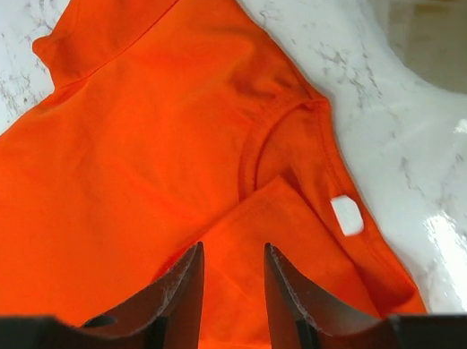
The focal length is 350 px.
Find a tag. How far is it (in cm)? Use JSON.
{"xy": [346, 214], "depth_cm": 24.4}
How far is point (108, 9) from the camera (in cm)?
31.2
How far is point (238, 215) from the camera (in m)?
0.270
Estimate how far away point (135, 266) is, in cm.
32.3
